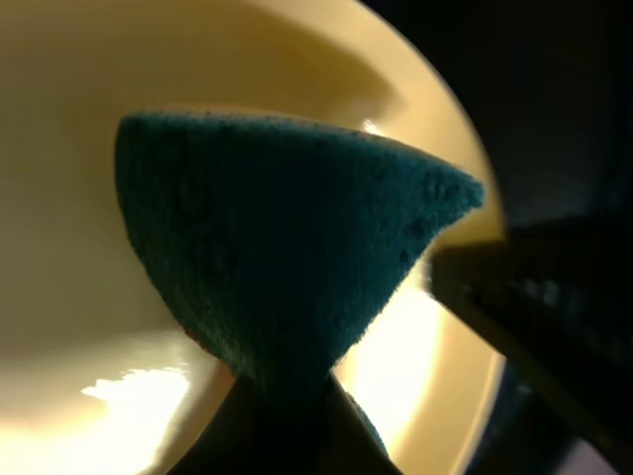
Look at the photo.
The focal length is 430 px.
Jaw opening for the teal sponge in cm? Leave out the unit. 5.4
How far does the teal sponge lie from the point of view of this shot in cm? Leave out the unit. 7.3
